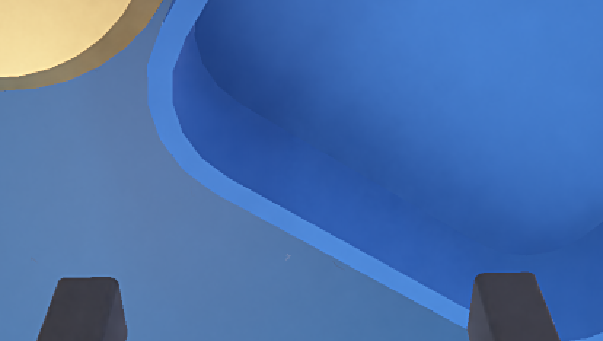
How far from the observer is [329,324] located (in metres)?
0.311

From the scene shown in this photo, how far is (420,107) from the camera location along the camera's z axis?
0.260 meters

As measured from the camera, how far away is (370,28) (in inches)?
9.71

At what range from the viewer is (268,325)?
0.312 metres

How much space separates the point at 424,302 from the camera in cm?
24.2

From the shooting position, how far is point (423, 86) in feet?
0.840

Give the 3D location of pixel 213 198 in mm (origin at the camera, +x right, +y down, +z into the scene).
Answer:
(-31, 10, 282)

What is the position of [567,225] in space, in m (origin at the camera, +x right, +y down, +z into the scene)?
(0.094, 0.019, 0.282)

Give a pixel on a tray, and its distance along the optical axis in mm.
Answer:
(538, 72), 253 mm

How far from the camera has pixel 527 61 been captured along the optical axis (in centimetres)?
25.1

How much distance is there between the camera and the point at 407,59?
9.90 inches
